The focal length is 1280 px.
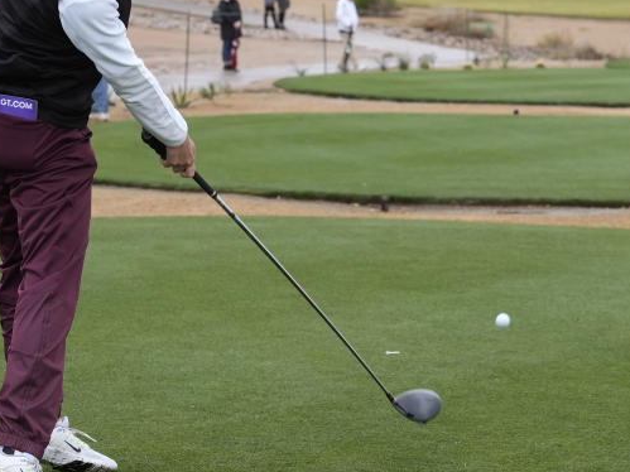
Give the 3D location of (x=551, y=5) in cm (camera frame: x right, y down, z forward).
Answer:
(1053, -1028, 5602)

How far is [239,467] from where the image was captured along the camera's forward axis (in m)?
5.47

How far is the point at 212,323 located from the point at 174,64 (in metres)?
28.4

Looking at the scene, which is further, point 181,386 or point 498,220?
point 498,220

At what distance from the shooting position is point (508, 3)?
189 ft

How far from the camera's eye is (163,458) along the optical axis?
5603 millimetres

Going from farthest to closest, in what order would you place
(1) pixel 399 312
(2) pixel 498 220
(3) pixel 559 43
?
(3) pixel 559 43 > (2) pixel 498 220 > (1) pixel 399 312

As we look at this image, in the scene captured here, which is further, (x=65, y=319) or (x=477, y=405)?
(x=477, y=405)

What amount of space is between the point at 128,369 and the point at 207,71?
27.8 metres

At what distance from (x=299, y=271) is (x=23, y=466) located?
4.84 metres

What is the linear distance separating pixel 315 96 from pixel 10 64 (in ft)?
73.4

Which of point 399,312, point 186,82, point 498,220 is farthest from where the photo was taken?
point 186,82

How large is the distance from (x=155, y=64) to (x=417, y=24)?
1614 centimetres

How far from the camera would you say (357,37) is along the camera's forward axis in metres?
44.8

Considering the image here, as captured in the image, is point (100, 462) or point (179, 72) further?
point (179, 72)

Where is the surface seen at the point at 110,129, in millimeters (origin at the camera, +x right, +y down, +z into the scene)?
(-3354, -1759, 21200)

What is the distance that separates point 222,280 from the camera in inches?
367

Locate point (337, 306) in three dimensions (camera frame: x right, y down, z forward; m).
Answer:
(0.15, 0.46, 8.52)

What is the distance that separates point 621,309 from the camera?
8.41 metres

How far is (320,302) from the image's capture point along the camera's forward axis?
8.66 metres

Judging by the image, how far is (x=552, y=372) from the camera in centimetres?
689

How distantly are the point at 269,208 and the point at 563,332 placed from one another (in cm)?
685

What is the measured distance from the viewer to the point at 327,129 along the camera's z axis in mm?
20461
